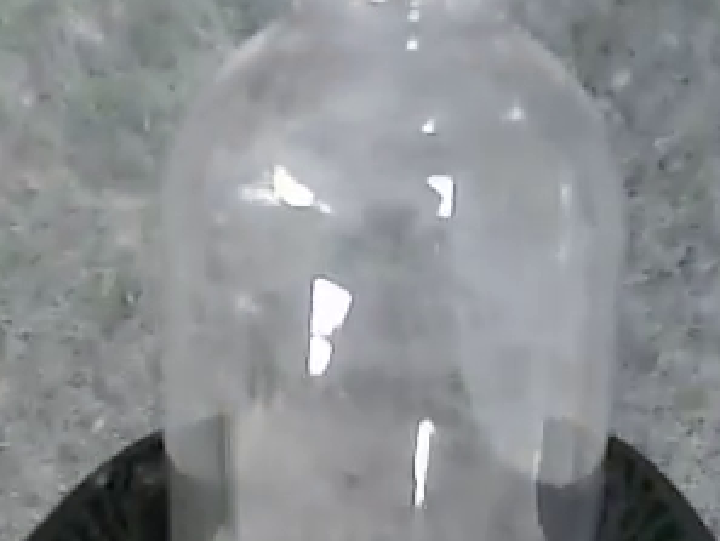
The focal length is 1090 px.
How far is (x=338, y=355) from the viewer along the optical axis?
0.142m

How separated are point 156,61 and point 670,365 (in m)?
0.091

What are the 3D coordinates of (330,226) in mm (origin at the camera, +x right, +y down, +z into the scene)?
(-4, -6, 141)

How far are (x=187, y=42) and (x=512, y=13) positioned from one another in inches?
1.80

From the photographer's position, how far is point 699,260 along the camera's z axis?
0.166 m

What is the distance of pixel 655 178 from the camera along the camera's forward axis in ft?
0.530

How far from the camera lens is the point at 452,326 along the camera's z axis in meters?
0.143

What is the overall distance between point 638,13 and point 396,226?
4.9 cm

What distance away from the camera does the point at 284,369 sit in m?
0.142

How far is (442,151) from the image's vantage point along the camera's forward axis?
0.142 m

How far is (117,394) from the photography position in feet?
0.558

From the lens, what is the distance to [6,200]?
0.529ft

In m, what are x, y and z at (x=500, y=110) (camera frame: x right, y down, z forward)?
(0.019, -0.021, 0.145)

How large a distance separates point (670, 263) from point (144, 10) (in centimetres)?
8.6

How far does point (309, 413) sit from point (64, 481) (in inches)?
2.07

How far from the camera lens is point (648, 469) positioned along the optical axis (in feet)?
0.428

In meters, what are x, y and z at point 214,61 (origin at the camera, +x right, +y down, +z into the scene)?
(-0.020, -0.029, 0.156)
